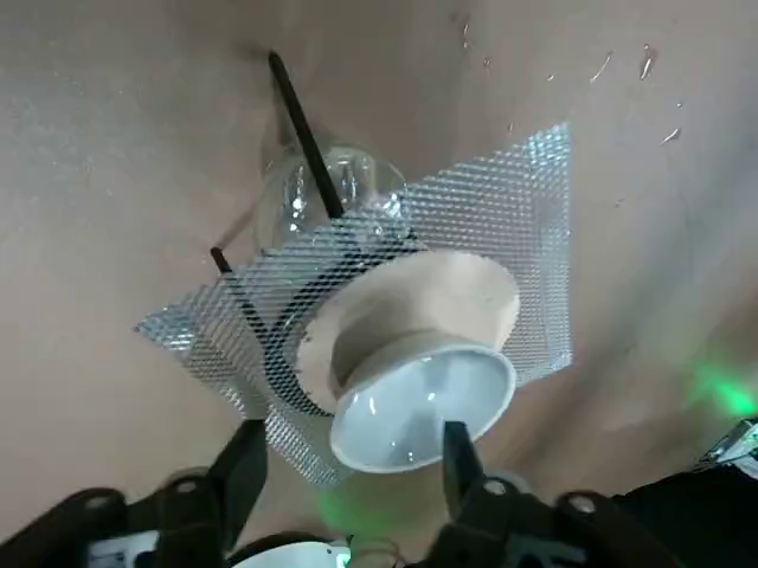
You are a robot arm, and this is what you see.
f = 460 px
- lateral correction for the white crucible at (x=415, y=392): right
